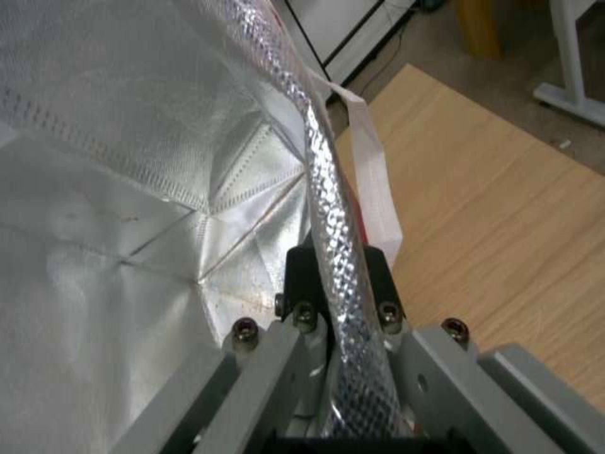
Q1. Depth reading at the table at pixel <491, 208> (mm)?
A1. 357 mm

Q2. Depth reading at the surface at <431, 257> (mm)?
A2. 381 mm

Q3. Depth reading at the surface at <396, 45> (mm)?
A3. 2510 mm

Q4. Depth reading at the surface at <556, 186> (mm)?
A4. 318 mm

